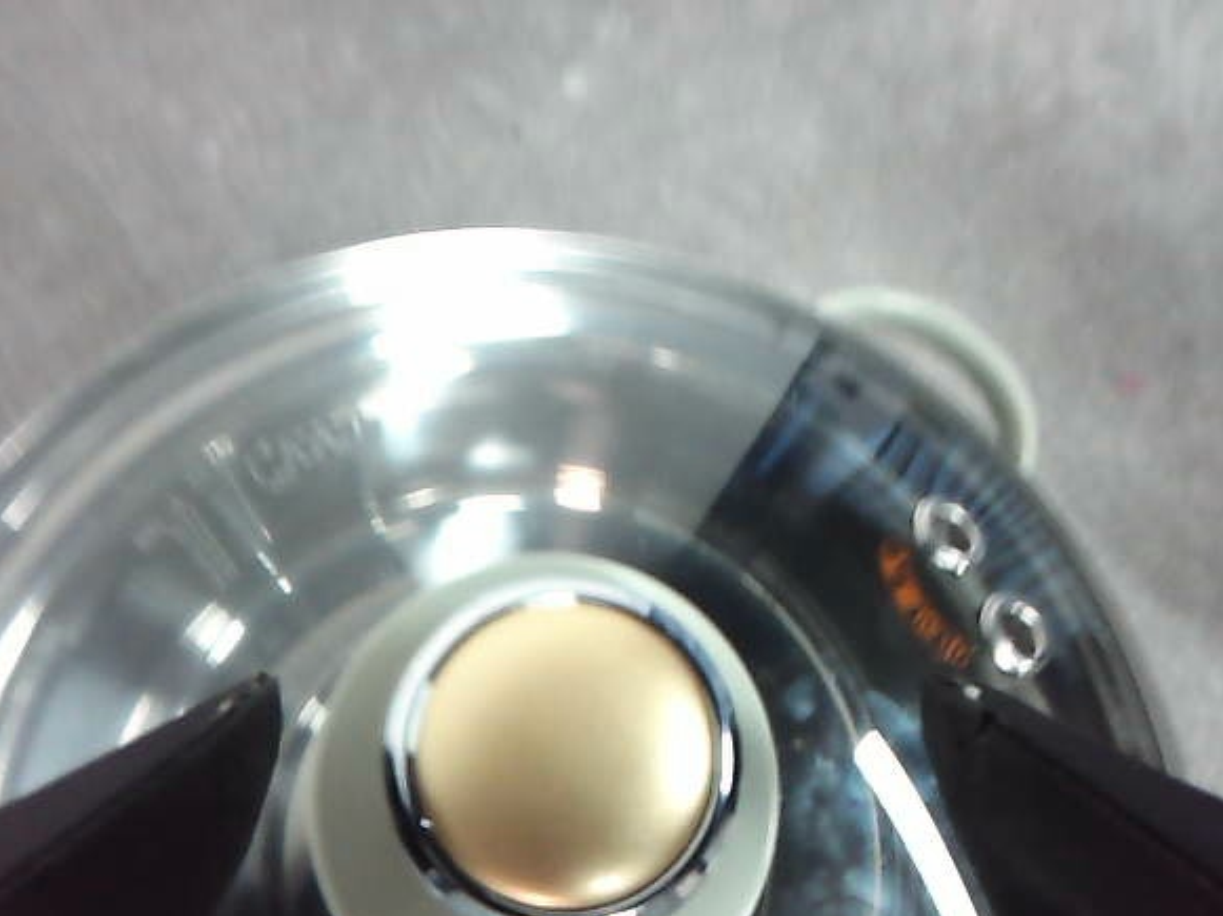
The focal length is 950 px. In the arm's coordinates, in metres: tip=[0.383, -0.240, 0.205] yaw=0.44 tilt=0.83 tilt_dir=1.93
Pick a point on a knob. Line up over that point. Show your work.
Knob: at (571, 748)
Where the gripper would land: (602, 699)
Gap right in the image: about -0.005 m
Gap up in the image: about -0.008 m
Image right, in the arm's axes = (cos(yaw), sin(yaw)) = (cos(0.44), sin(0.44)) = (0.905, 0.426)
Image up, in the arm's axes = (-sin(yaw), cos(yaw)) = (-0.426, 0.905)
Move = gap right * image right + gap up * image up = -0.005 * (0.905, 0.426) + (-0.008) * (-0.426, 0.905) = (-0.001, -0.009) m
Goal = tip + move = (0.383, -0.240) + (-0.001, -0.009) = (0.382, -0.249) m
Distance to move = sqrt((-0.001)^2 + (-0.009)^2) = 0.009 m
Lined up before the move (within 0.02 m)? 0.009 < 0.02, so yes
